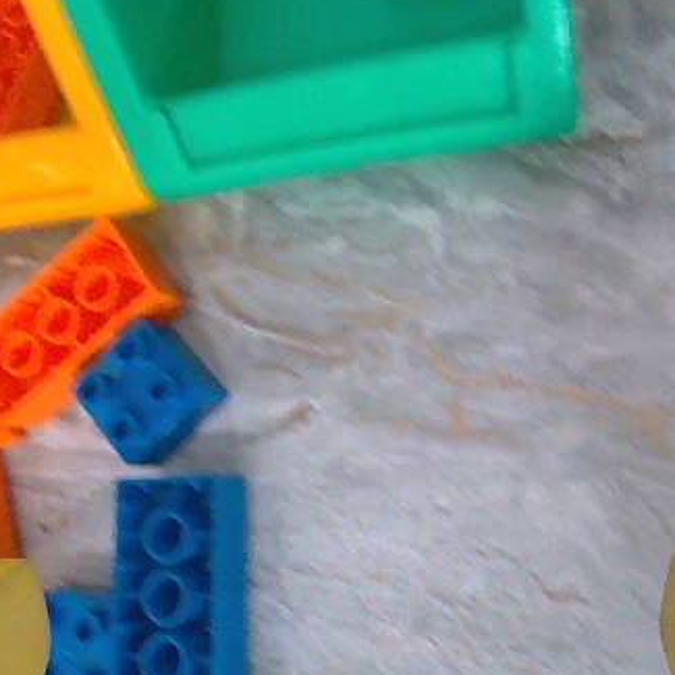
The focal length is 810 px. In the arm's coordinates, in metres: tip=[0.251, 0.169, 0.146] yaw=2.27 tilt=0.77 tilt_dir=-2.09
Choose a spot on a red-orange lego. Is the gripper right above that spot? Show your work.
Red-orange lego: at (104, 285)
Spot straight below the gripper: (515, 546)
Gap right in the picture ≈ -0.116 m
Gap up in the picture ≈ 0.079 m
Picture right, in the arm's axes = (cos(yaw), sin(yaw)) = (cos(2.27), sin(2.27)) = (-0.644, 0.765)
Picture up, in the arm's axes = (-sin(yaw), cos(yaw)) = (-0.765, -0.644)
Move = gap right · picture right + gap up · picture up = -0.116 · (-0.644, 0.765) + 0.079 · (-0.765, -0.644) = (0.014, -0.140) m
Target = tip + move = (0.251, 0.169) + (0.014, -0.140) = (0.265, 0.029) m
Length of the move = √(0.014² + (-0.140)²) = 0.141 m
Lined up (within 0.02 m)? 0.141 ≥ 0.02, so no
